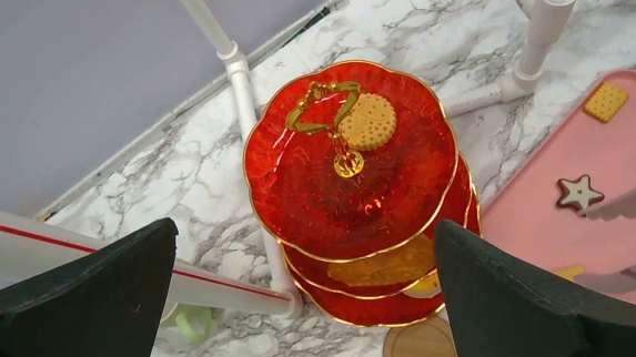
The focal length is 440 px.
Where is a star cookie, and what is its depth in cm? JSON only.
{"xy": [578, 194], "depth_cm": 49.6}
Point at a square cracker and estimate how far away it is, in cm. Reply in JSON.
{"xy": [605, 103], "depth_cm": 52.3}
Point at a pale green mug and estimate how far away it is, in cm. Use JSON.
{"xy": [192, 322], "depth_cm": 48.7}
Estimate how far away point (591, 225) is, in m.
0.488
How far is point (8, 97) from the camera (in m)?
0.528
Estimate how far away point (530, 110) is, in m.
0.554
